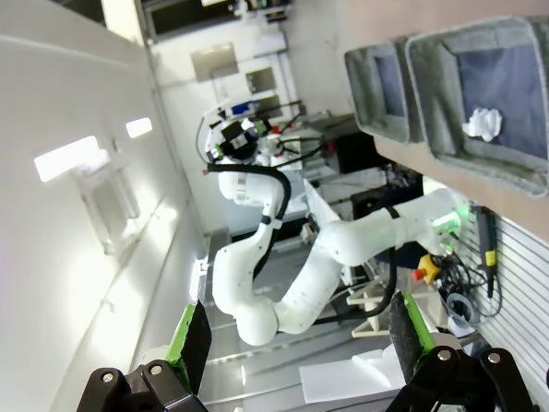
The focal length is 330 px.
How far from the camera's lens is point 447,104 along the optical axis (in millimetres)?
535

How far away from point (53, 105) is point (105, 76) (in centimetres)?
137.5

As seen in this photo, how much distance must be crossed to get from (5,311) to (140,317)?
1565 mm

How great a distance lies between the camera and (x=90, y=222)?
8.298 ft

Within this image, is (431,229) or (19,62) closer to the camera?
(431,229)

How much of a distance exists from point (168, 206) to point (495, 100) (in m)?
4.467

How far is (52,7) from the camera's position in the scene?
7.961 feet

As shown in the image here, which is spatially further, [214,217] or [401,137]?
[214,217]

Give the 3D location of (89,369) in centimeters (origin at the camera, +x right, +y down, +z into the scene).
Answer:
(-123.9, 106.8, 182.0)

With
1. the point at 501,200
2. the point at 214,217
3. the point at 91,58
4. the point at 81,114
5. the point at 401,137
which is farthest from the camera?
the point at 214,217

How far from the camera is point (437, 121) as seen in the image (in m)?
0.542

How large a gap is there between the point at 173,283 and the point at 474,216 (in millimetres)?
3624

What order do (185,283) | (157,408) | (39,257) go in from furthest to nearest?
(185,283), (39,257), (157,408)

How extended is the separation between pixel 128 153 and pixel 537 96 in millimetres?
3991

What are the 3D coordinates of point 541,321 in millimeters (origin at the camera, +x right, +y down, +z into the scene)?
(615, 258, 569)

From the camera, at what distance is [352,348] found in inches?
134.96

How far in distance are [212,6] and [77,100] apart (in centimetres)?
340.2

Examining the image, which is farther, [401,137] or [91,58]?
[91,58]

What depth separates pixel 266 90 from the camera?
18.168 feet

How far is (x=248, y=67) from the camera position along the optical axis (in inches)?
213.26

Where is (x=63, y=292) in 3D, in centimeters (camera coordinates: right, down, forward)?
(-140.6, 56.0, 188.6)

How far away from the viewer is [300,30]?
4.331 meters

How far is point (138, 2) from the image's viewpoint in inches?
186.91
